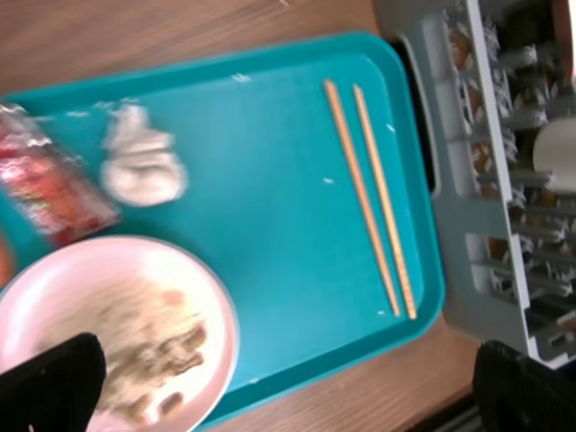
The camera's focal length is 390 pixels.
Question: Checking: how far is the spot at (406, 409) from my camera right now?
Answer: 42.6 cm

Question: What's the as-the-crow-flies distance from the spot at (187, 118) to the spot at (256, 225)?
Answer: 10.8 cm

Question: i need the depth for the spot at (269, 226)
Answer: 35.5 cm

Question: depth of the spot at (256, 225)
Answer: 35.1 cm

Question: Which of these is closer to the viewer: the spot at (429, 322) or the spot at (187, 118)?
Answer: The spot at (187, 118)

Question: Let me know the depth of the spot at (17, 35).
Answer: 28.8 cm

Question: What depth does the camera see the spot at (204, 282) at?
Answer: 33.0 cm

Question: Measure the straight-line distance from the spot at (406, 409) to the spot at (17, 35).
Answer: 50.0 cm

